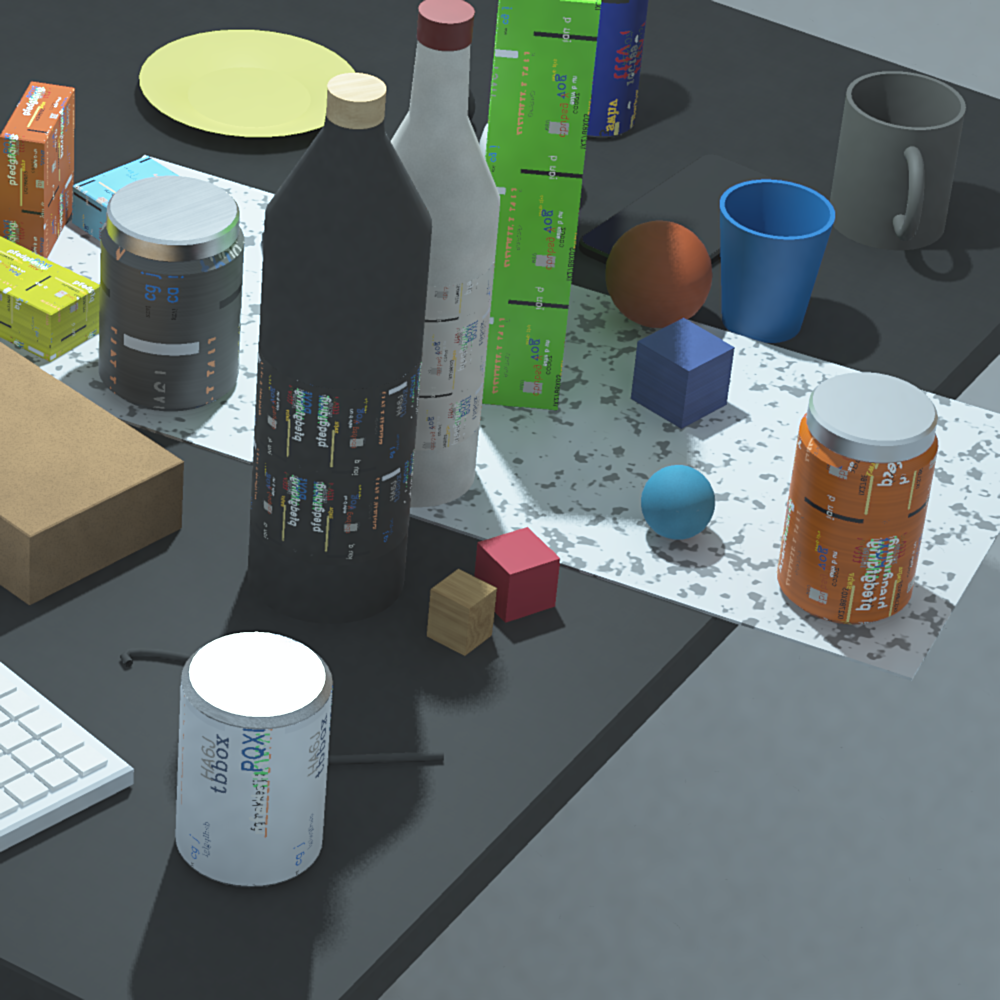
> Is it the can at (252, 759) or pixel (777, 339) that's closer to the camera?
The can at (252, 759)
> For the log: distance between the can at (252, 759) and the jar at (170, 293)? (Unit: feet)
1.4 feet
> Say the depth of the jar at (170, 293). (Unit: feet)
6.8 feet
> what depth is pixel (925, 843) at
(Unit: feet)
9.9 feet
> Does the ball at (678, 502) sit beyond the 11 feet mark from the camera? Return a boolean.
False
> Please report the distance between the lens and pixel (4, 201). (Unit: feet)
7.3 feet
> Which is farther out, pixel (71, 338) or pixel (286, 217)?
Pixel (71, 338)
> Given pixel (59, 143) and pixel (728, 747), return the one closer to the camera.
Pixel (59, 143)
